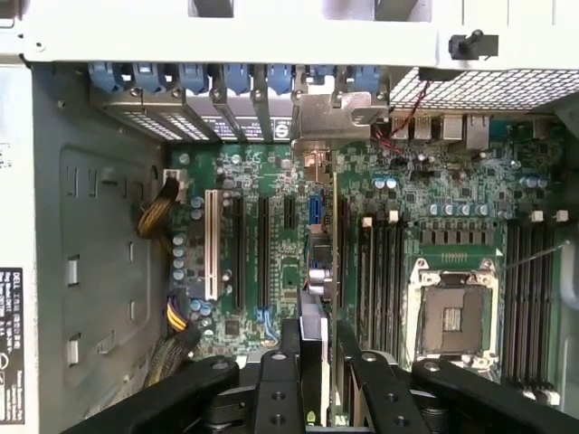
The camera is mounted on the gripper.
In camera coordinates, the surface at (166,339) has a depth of 0.22 meters.
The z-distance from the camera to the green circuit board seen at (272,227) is 0.29 meters.
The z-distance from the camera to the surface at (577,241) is 0.28 meters.
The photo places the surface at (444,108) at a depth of 0.25 meters.
